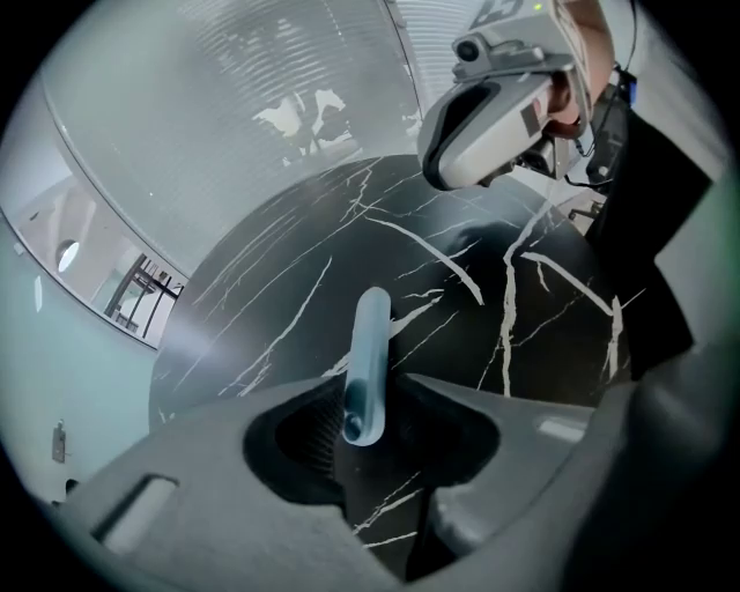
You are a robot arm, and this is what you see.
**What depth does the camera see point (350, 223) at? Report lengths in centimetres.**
23.3 centimetres, roughly.

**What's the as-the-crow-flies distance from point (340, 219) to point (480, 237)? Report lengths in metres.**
Around 0.191 metres.

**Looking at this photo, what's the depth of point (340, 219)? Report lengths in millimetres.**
About 249 millimetres from the camera.

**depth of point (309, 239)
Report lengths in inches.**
Around 9.6 inches.

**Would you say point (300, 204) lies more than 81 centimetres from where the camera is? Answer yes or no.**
No.

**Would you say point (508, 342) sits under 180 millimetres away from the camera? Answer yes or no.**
Yes.

